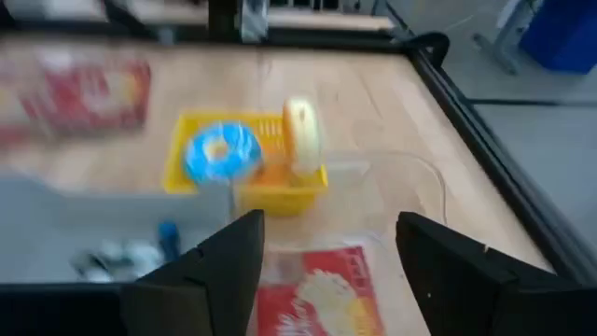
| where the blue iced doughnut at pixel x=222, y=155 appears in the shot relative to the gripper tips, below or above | above |
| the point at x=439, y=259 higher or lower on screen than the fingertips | lower |
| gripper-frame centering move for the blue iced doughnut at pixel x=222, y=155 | left by 8.7 cm; down by 3.5 cm |
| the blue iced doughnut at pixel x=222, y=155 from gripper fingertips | 20.8 cm |
